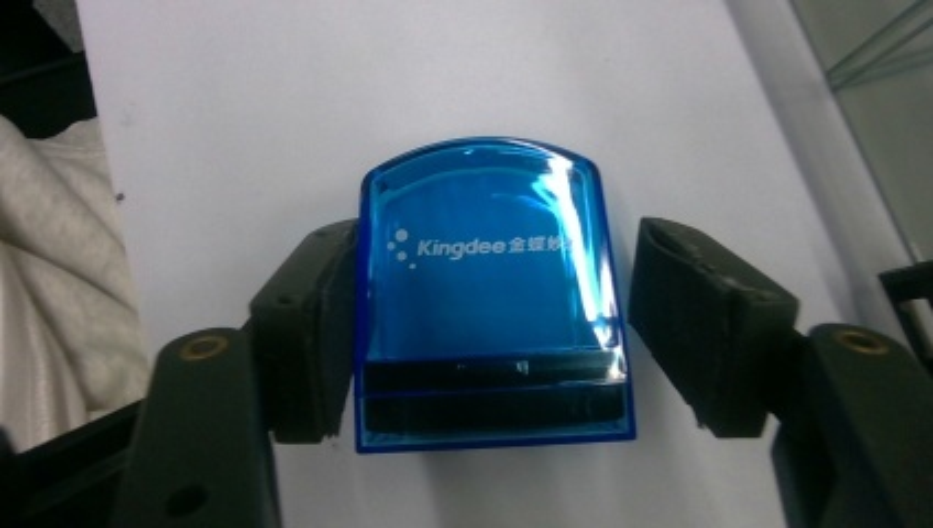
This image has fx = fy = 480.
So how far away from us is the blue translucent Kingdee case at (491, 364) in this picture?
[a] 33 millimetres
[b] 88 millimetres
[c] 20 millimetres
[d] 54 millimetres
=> [b] 88 millimetres
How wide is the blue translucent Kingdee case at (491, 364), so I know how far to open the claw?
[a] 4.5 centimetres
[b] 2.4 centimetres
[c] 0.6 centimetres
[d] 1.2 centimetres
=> [a] 4.5 centimetres
